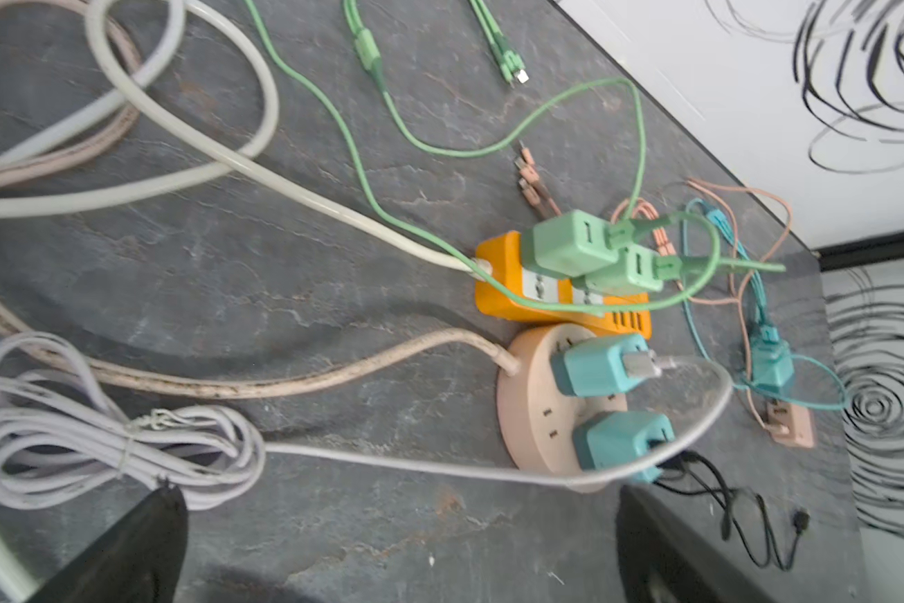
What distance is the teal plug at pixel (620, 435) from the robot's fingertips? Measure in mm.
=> Approx. 230 mm
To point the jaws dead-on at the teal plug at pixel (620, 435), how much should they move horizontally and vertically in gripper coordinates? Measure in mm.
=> 132 mm to the right, then 131 mm down
